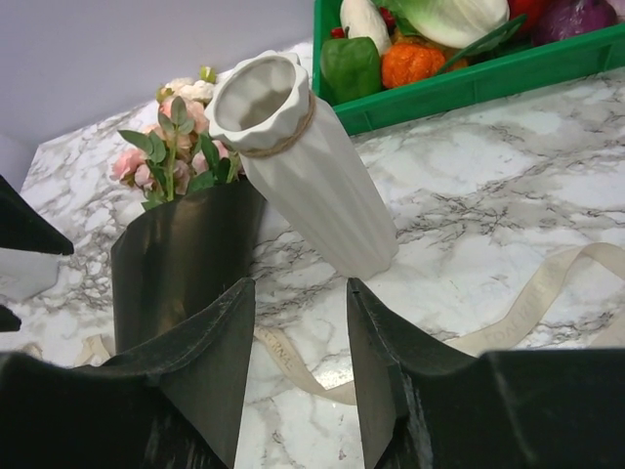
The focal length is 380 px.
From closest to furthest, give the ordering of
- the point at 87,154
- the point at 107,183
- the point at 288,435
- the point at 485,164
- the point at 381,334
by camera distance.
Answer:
the point at 381,334, the point at 288,435, the point at 485,164, the point at 107,183, the point at 87,154

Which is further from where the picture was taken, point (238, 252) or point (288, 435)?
point (238, 252)

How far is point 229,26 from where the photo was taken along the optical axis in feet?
2.03

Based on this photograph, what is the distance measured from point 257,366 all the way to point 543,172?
0.36 metres

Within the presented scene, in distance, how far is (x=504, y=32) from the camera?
40.7cm

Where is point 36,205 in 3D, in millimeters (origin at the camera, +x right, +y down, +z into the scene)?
(-548, -61, 745)

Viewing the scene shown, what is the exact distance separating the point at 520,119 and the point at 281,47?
1.358 ft

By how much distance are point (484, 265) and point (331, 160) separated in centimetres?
20.7

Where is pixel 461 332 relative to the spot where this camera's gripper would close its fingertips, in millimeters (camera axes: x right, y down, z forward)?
(142, 69, 205)

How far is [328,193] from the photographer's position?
0.27 meters

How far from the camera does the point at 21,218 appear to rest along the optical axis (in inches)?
12.17

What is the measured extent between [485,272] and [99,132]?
2.507ft

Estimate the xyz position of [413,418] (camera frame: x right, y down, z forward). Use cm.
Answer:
(1.4, 2.6, 5.4)

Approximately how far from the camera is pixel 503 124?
427mm

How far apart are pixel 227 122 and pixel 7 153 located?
0.84m

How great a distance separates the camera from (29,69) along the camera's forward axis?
2.237 ft

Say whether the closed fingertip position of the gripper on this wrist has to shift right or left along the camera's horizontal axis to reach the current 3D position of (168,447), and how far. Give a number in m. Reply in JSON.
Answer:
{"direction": "left", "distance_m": 0.019}

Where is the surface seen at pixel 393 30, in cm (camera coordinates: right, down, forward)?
(10.7, -28.3, 52.4)

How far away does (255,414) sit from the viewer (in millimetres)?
398

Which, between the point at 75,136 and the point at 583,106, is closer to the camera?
the point at 583,106

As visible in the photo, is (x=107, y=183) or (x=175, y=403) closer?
(x=175, y=403)

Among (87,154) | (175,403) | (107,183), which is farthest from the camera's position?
(87,154)

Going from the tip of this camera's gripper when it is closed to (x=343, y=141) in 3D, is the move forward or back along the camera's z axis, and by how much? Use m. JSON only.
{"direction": "forward", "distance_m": 0.120}

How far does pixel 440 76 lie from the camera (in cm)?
41.0

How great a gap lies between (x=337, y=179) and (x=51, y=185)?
0.73 meters

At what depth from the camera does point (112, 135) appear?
74.4 cm

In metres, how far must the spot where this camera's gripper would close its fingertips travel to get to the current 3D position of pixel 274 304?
0.30
